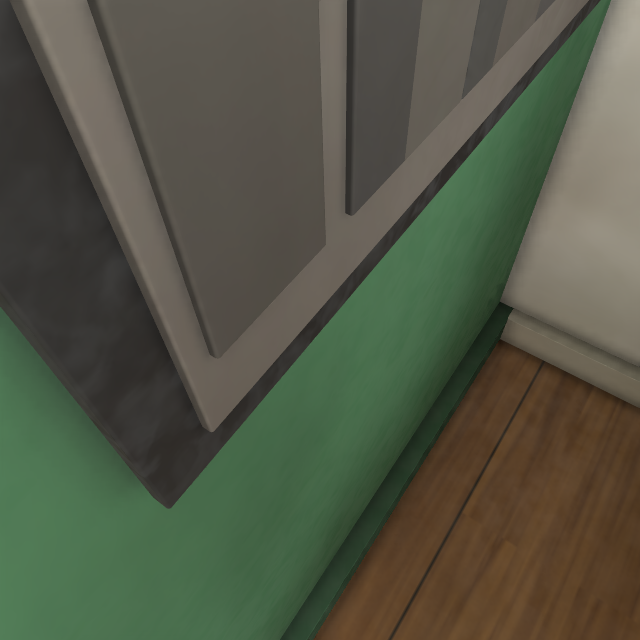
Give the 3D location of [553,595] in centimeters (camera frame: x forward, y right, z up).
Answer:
(111.4, 46.1, -54.4)

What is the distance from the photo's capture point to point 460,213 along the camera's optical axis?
0.675 meters

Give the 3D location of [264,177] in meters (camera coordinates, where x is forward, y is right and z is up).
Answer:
(0.227, -0.022, 0.057)

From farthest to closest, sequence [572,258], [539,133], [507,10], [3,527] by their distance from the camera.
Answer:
[572,258] → [539,133] → [507,10] → [3,527]

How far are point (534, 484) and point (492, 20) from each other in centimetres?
110.7

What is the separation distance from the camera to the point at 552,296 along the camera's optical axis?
51.96 inches

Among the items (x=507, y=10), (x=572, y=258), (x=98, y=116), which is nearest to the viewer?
(x=98, y=116)

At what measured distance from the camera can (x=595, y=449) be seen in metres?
1.290

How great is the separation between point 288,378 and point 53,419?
0.749 ft

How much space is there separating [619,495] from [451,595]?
1.434 ft

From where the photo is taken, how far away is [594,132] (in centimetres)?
99.7

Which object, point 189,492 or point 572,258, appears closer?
point 189,492

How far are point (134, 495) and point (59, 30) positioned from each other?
0.877ft

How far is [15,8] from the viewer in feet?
0.426

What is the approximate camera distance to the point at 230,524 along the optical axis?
1.638 feet

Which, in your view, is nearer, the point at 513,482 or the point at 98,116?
the point at 98,116

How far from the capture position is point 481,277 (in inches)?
40.23

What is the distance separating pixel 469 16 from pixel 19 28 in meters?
0.270

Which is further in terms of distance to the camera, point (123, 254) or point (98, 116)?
point (123, 254)

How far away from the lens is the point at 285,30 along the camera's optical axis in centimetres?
19.6

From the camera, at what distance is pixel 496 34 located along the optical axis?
14.89 inches

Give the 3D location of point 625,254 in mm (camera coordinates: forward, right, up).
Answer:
(1129, 611, 131)

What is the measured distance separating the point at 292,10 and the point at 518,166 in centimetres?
72.2
